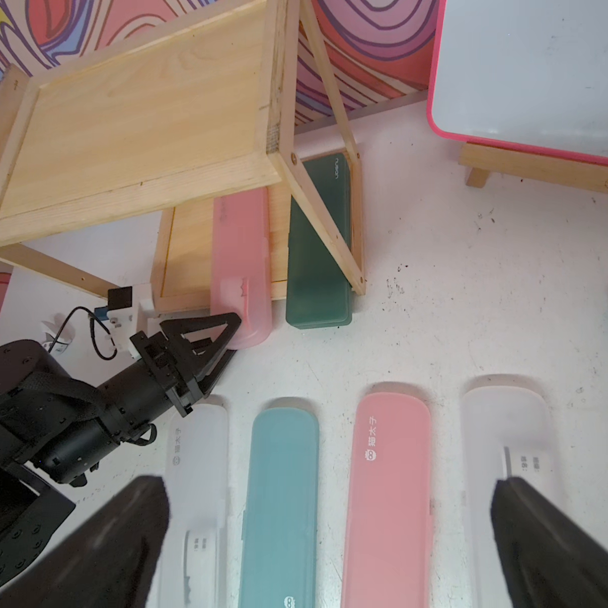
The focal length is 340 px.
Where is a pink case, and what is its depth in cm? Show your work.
Position in the image: (389, 516)
Edge pixels: (348, 499), (429, 503)
Span in the image = √((429 − 348)² + (503 − 499)²) = 81 px
Physical span ≈ 7.5 cm
Distance = focal length × physical span ÷ span in the image = 340 × 7.5 ÷ 81 = 31.5 cm
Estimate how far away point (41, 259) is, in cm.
34.6
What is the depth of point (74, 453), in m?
0.308
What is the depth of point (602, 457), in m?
0.291
